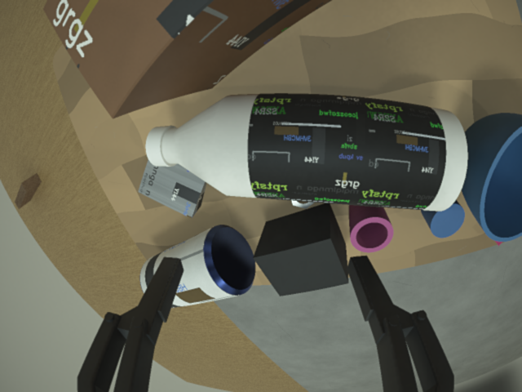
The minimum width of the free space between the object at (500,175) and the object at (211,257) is 7.4 inches.
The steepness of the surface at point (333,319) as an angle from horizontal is 0°.
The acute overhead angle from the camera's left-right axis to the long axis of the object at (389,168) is 3°.
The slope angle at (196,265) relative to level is 40°.
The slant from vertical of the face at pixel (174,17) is 90°.
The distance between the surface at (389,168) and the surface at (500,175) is 5.7 inches.
